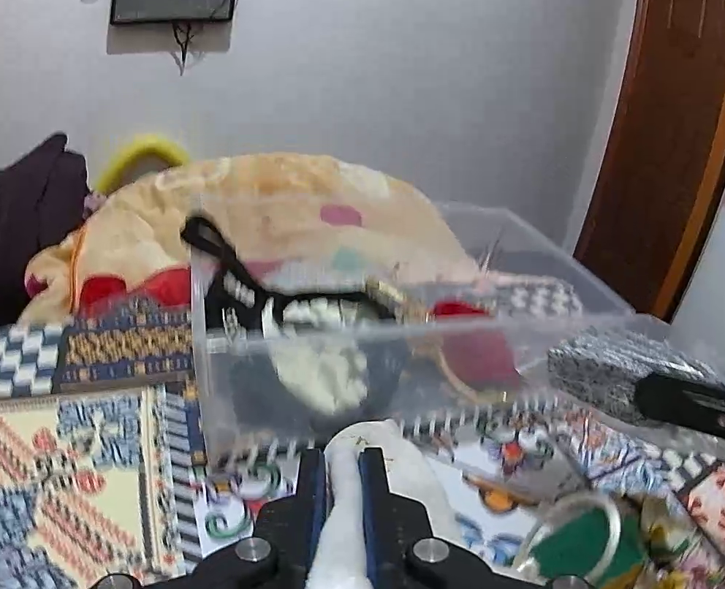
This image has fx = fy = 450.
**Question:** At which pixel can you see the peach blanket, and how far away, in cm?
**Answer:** (271, 207), 30.8 centimeters

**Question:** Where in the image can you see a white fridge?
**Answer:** White fridge not found.

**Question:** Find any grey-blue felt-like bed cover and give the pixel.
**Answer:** Not visible.

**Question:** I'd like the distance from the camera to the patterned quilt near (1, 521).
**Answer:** 13.9 centimeters.

